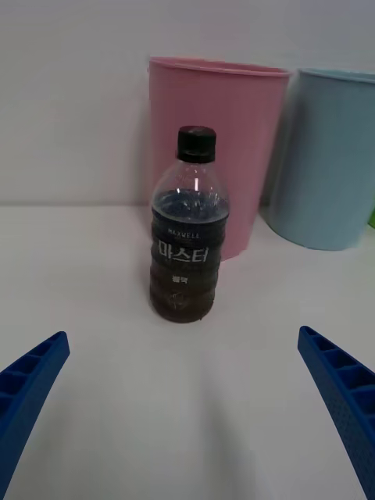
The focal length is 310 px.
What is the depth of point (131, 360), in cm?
26.9
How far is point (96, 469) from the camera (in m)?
0.195
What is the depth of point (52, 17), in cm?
38.2
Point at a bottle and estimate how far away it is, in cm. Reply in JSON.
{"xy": [191, 214], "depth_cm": 24.3}
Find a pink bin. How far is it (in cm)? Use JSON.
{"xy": [244, 110], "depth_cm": 30.3}
